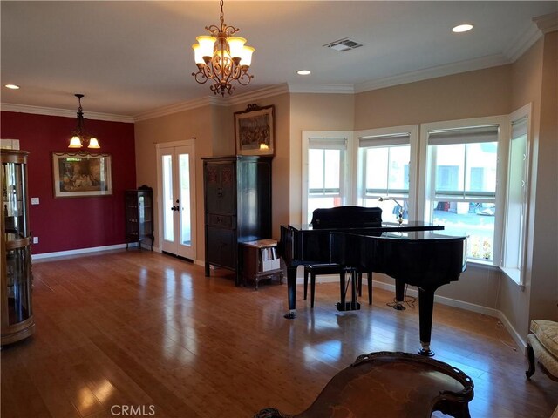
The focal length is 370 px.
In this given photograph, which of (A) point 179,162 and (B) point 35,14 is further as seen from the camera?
(A) point 179,162

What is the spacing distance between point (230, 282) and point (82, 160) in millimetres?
3987

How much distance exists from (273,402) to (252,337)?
1.00 metres

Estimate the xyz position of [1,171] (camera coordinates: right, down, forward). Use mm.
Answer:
(-2280, -304, 3031)

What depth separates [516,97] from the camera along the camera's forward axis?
356 cm

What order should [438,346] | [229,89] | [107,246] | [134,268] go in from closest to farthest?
[229,89], [438,346], [134,268], [107,246]

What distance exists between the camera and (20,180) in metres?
3.29

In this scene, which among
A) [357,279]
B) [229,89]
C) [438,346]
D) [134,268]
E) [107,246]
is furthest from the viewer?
[107,246]

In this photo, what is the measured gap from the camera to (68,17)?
2811 mm

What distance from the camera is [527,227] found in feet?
10.3

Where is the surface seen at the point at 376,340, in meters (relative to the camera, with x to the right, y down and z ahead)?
(0.87, 1.19, 3.32)

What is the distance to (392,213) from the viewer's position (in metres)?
4.81

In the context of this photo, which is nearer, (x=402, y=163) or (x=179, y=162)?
(x=402, y=163)

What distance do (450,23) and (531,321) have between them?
244 cm

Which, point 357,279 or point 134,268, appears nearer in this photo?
point 357,279

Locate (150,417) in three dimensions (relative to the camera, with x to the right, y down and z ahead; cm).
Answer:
(-80, 129, 228)

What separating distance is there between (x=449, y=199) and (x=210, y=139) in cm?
352

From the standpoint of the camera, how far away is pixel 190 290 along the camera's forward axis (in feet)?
15.8

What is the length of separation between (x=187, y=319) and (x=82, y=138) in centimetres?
428

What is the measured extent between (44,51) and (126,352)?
116 inches

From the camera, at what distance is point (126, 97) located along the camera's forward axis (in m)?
5.68

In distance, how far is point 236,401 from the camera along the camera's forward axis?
2459mm

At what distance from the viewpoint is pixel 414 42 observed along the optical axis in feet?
11.0
